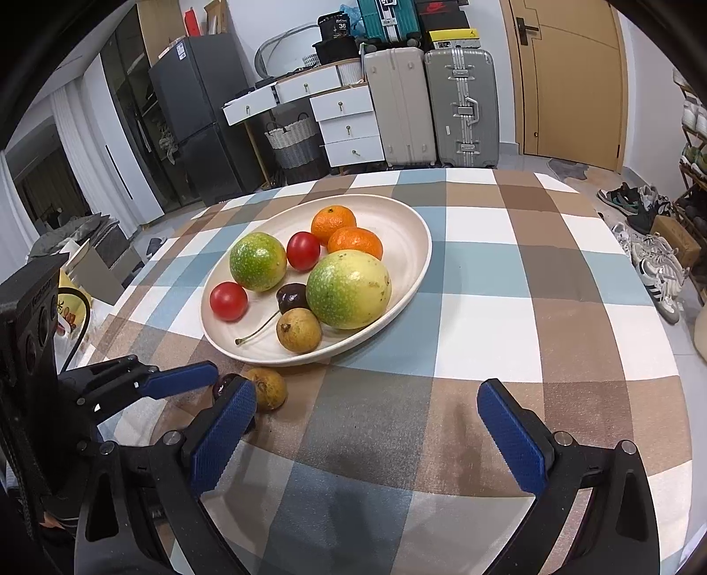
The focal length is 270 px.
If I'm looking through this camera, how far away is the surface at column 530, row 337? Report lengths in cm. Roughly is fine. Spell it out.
Fifteen centimetres
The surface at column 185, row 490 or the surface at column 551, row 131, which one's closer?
The surface at column 185, row 490
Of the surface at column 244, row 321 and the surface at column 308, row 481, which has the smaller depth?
The surface at column 308, row 481
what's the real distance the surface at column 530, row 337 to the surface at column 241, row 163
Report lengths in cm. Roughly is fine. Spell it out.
Two hundred five centimetres
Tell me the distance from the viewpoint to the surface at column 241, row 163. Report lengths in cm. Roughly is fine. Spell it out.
One hundred sixty centimetres
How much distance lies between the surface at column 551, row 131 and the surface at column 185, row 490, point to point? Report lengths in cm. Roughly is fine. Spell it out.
Two hundred nineteen centimetres
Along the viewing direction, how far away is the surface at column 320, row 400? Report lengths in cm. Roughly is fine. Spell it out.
Fifteen centimetres
